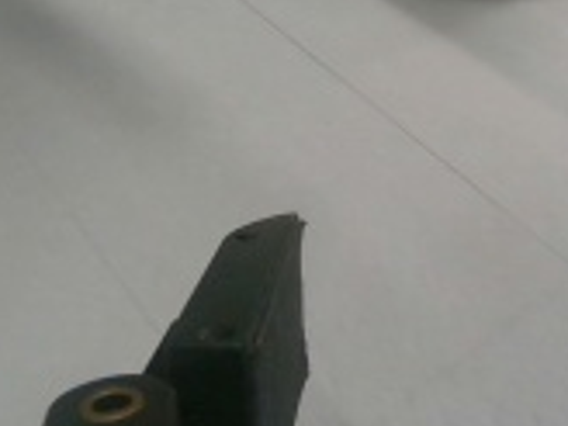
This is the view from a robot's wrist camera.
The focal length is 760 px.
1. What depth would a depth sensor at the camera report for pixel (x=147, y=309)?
18.6 cm.
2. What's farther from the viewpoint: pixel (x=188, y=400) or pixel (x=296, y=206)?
Pixel (x=296, y=206).
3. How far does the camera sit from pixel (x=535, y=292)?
18.0 cm.
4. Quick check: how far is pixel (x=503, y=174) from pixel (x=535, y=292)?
4.2 cm.
